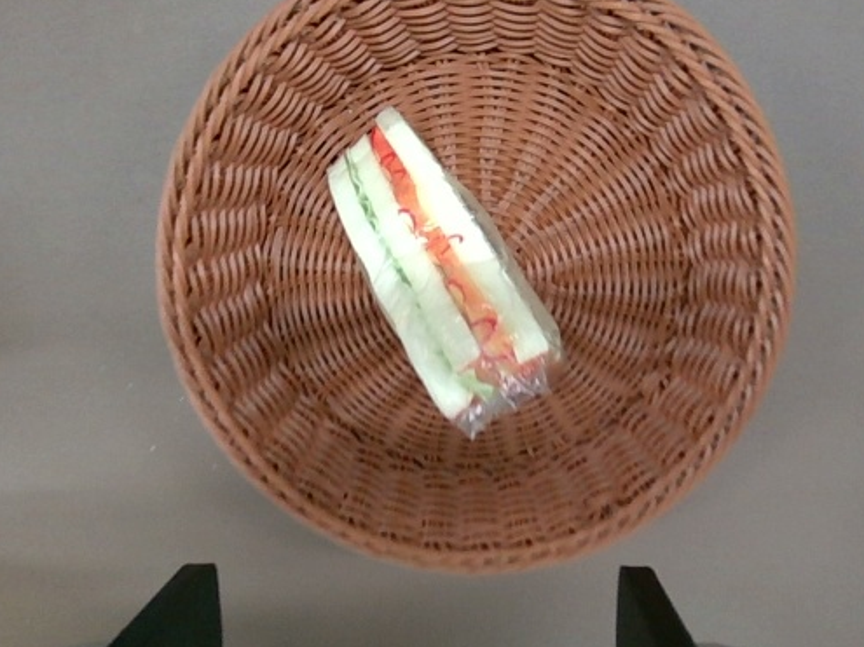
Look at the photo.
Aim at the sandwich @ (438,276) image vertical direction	Up
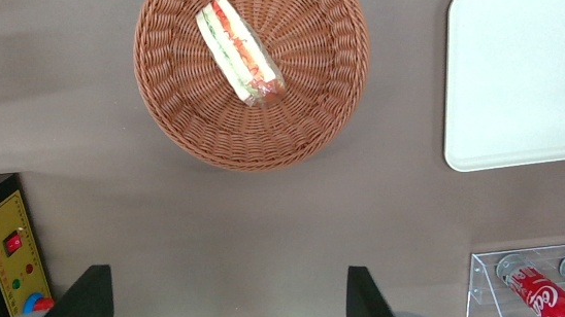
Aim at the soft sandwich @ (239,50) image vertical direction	Up
